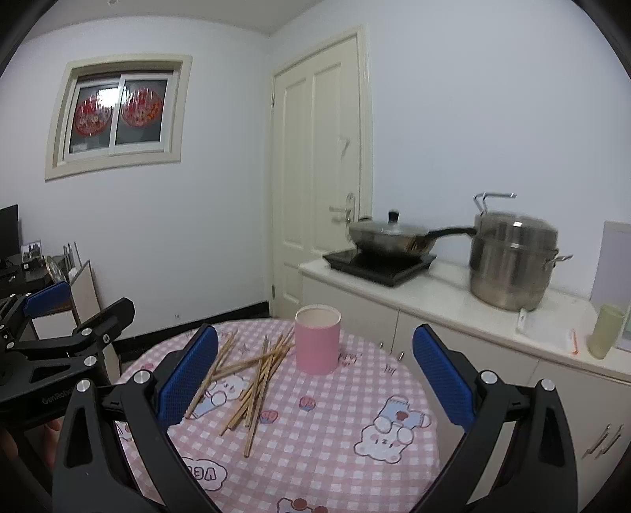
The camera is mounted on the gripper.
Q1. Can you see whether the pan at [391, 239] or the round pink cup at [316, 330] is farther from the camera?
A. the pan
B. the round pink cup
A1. A.

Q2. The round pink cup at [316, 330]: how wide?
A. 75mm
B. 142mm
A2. A.

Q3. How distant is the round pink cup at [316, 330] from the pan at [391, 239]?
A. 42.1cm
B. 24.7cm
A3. A.

